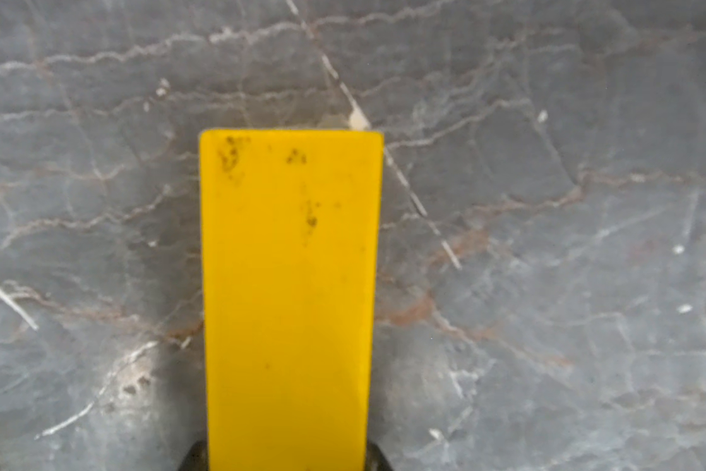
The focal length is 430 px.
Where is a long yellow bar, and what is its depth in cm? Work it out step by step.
Pixel: (289, 264)
Endpoints: (206, 364), (369, 364)
Size in the image = 369 - 206 = 163 px
Actual size ~ 2.8 cm
Depth = focal length * actual size / size in the image = 430 * 2.8 / 163 = 7.4 cm
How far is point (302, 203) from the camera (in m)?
0.067
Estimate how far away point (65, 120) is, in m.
0.078
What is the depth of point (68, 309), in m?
0.086
